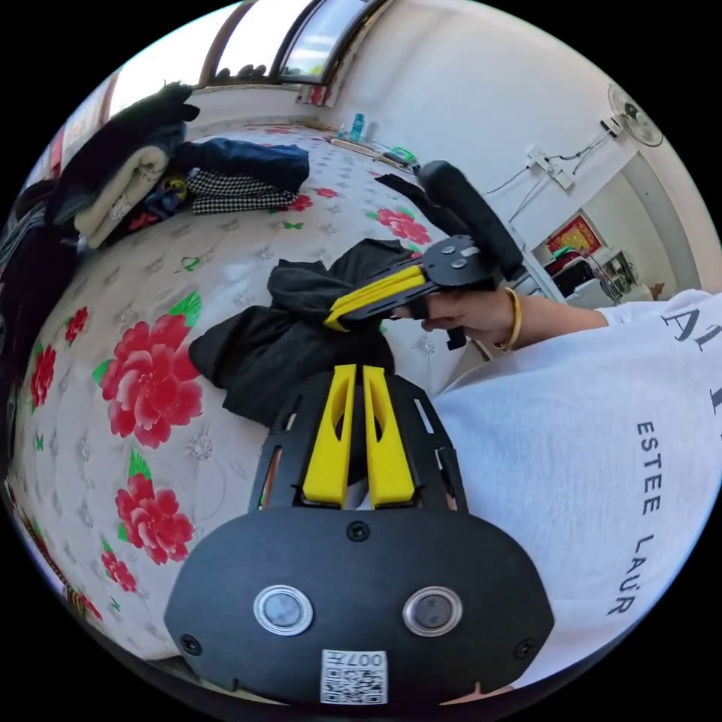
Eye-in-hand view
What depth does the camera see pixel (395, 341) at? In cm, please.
38 cm
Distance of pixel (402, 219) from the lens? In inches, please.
24 in
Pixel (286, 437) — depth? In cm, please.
8 cm
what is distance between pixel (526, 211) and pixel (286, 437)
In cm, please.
171 cm
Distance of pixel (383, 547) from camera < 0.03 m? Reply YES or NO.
NO
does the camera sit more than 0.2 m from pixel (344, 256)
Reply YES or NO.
YES
